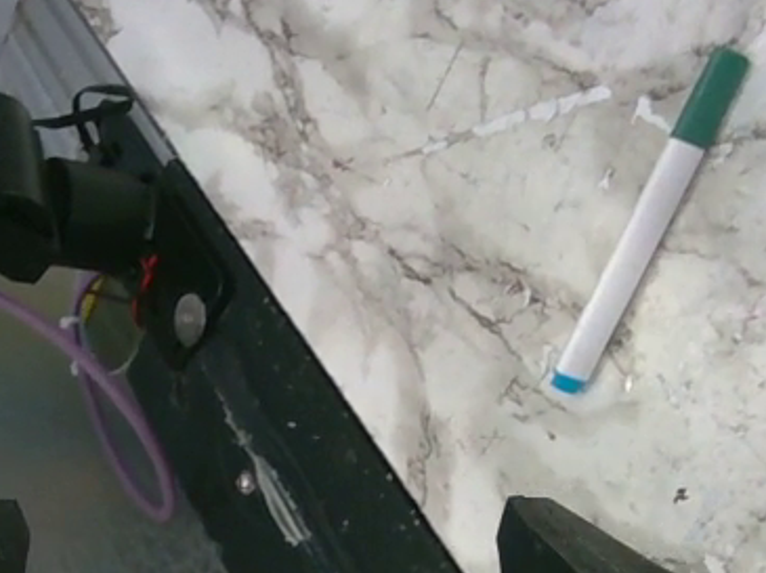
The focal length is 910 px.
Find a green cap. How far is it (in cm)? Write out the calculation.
Location: (722, 76)
Endpoints: (688, 144), (735, 50)
Size in the image = √((735 - 688)² + (144 - 50)²) = 105 px
Actual size ≈ 3.2 cm
Depth = focal length · actual size / size in the image = 910 · 3.2 / 105 = 27.7 cm
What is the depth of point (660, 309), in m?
0.307
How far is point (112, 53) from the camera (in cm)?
60.7
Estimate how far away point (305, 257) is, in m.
0.449
